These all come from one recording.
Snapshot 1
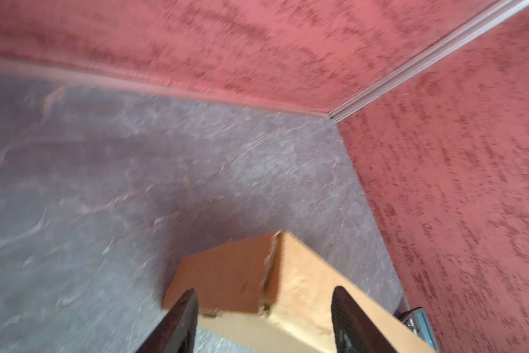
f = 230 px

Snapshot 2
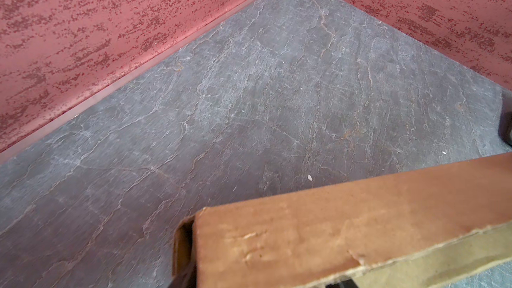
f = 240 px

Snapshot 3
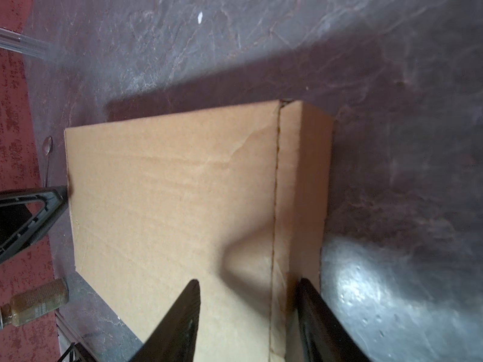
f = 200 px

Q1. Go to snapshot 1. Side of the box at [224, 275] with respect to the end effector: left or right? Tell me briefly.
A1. Left, as far as I can tell.

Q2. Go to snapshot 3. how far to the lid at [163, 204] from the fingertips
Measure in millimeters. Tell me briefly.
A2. 69 mm from the fingertips.

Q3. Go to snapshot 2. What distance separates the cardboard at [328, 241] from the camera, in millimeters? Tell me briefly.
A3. Close to 97 mm.

